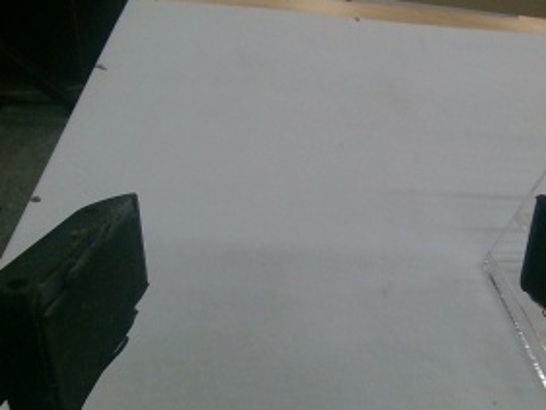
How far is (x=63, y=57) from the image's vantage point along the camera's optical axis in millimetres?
1263

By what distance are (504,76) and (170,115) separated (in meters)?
0.267

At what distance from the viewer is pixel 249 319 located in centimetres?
16.2

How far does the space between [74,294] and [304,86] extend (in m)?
0.247

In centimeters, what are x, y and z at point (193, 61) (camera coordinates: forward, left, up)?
(29.8, 5.5, 10.1)

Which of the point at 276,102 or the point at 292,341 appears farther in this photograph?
the point at 276,102

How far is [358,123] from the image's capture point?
10.37 inches

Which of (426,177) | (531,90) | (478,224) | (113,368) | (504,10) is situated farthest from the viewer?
(504,10)

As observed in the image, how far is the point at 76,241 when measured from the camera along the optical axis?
0.072m

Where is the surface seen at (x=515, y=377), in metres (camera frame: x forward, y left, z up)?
(0.153, -0.091, -0.065)

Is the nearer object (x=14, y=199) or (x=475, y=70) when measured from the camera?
(x=475, y=70)

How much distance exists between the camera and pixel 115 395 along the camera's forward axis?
13.8cm

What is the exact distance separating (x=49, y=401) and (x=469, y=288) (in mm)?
168

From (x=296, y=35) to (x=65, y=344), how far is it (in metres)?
0.327

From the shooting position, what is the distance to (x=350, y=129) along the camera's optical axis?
0.259 m

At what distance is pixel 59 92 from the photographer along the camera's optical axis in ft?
4.182

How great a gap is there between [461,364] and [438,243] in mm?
60

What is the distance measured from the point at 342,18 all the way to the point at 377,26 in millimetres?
33

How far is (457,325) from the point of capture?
0.549 feet

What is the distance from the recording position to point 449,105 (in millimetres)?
292

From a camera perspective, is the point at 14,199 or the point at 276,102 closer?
the point at 276,102

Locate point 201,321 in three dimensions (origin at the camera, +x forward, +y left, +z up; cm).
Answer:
(15.9, 2.7, -4.4)

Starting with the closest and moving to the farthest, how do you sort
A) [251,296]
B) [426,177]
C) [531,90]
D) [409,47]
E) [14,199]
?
[251,296]
[426,177]
[531,90]
[409,47]
[14,199]
